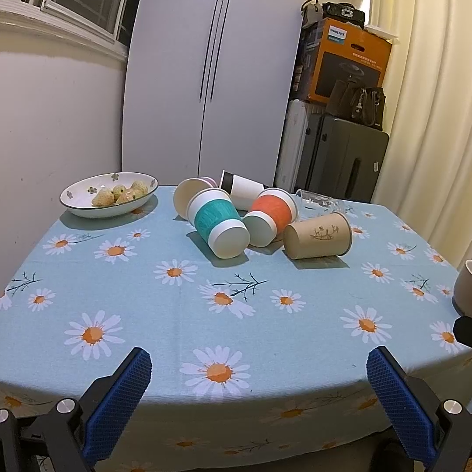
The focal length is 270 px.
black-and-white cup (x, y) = x=241, y=187
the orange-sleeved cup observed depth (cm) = 38.9
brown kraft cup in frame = Y
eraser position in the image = Not in the image
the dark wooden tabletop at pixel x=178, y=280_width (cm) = Not in frame
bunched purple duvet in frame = N
